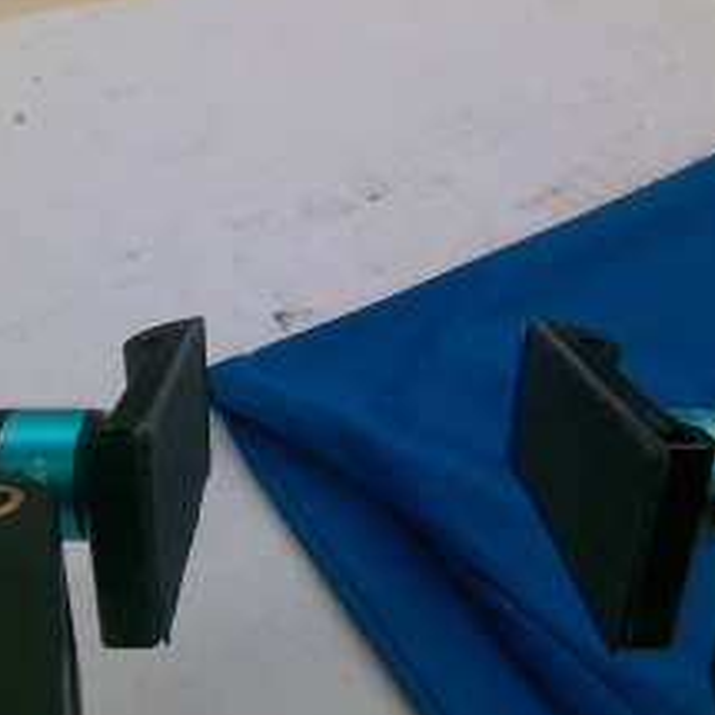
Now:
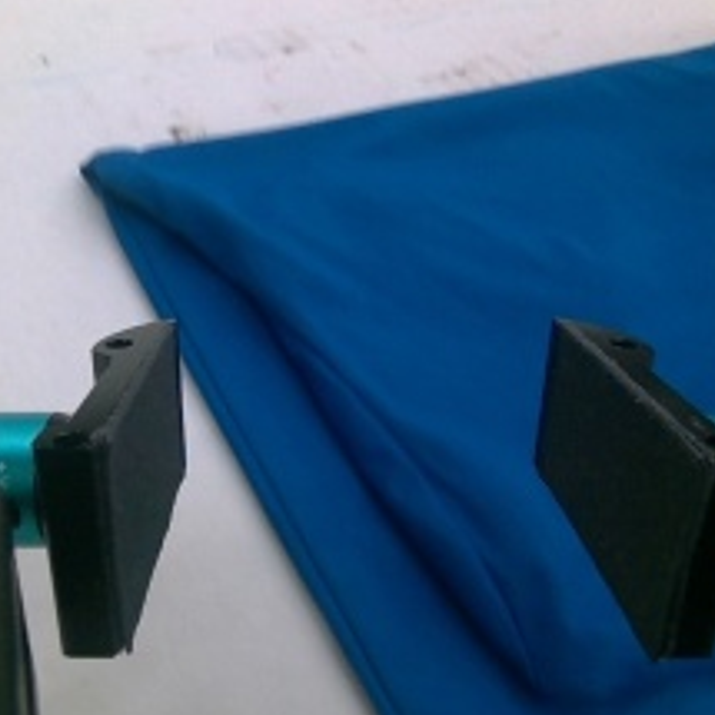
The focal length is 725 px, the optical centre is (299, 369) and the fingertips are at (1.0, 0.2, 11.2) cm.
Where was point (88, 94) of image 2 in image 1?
[182, 287]
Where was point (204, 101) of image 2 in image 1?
[302, 274]
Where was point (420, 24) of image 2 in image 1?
[500, 143]
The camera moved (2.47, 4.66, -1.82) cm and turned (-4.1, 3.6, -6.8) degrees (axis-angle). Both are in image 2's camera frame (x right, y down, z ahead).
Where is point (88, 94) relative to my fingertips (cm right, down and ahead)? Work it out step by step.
Match in image 1: (182, 287)
Lens distortion: small
Without the rotation = (182, 287) rotated by (4.1, -3.6, 6.8) degrees = (147, 216)
Disparity in y = 216 - 94 = 122 px
Pixels from centre = 216 - 369 = -153 px
Depth = (focal length × move down - pixels from centre × move ahead) / disparity = (725 × 4.66 - (-153) × (-1.82)) / 122 = (3378.5 - 278.46) / 122 = 3100.04 / 122 = 25.4 cm
Right of the camera = (x - centre x) × depth / focal length = (88 - 299) × 25.4 / 725 = -7.4 cm
Down from the camera = (y - centre y) × depth / focal length = (94 - 369) × 25.4 / 725 = -9.6 cm
Offset = (right, down, depth) - fingertips = (-7.4, -9.6, 25.4) - (1.0, 0.2, 11.2) = (-8.4, -9.8, 14.2) cm
If I closed now, would that point be between the fingertips? no
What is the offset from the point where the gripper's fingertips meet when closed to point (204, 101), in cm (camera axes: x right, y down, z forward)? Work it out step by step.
Match in image 1: (302, 274)
Lens distortion: small
Without the rotation = (302, 274) rotated by (4.1, -3.6, 6.8) degrees = (271, 219)
Disparity in y = 219 - 101 = 118 px
Pixels from centre = 219 - 369 = -150 px
Depth = (focal length × move down - pixels from centre × move ahead) / disparity = (725 × 4.66 - (-150) × (-1.82)) / 118 = (3378.5 - 273) / 118 = 3105.5 / 118 = 26.3 cm
Right of the camera = (x - centre x) × depth / focal length = (204 - 299) × 26.3 / 725 = -3.4 cm
Down from the camera = (y - centre y) × depth / focal length = (101 - 369) × 26.3 / 725 = -9.7 cm
Offset = (right, down, depth) - fingertips = (-3.4, -9.7, 26.3) - (1.0, 0.2, 11.2) = (-4.4, -9.9, 15.1) cm
If I closed now, would that point be between the fingertips? no
